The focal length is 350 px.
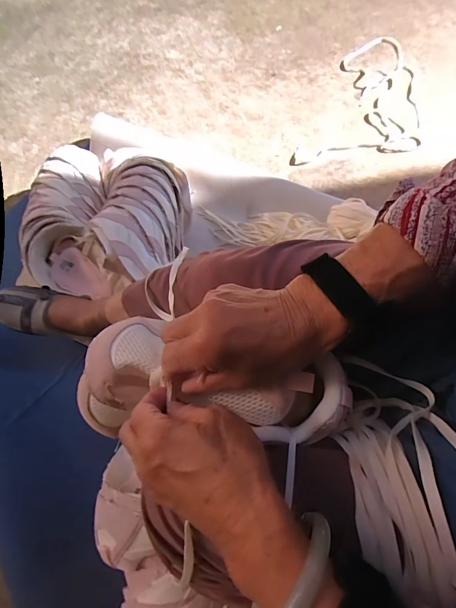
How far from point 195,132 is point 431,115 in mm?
683

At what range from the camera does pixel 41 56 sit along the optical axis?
4.097 ft

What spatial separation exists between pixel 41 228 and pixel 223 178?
41.5 cm

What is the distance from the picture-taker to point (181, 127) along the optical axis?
1008mm

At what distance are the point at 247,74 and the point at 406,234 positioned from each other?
3.741 ft

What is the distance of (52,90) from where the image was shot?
3.734 feet

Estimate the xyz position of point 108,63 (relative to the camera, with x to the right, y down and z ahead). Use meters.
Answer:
(-0.410, -0.830, 1.197)

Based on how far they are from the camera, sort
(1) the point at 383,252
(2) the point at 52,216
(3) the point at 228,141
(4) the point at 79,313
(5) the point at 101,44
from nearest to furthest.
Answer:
(1) the point at 383,252 < (4) the point at 79,313 < (2) the point at 52,216 < (3) the point at 228,141 < (5) the point at 101,44

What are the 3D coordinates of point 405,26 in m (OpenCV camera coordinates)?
(0.622, -0.973, 1.218)

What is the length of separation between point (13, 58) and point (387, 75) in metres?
1.268

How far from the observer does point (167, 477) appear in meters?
0.201

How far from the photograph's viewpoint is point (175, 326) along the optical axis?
0.249 m

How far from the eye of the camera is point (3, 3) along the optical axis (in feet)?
4.762

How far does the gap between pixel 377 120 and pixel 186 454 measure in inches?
42.16

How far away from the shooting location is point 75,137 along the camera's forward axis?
1.025 m

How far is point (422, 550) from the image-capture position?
0.745 feet

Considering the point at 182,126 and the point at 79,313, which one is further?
the point at 182,126

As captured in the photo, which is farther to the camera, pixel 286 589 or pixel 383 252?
pixel 383 252

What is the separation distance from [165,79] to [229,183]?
576 mm

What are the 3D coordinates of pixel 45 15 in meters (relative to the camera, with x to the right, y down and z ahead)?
(-0.730, -1.157, 1.392)

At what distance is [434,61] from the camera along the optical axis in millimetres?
1128

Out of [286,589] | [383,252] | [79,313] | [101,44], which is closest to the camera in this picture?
[286,589]

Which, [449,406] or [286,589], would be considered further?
[449,406]
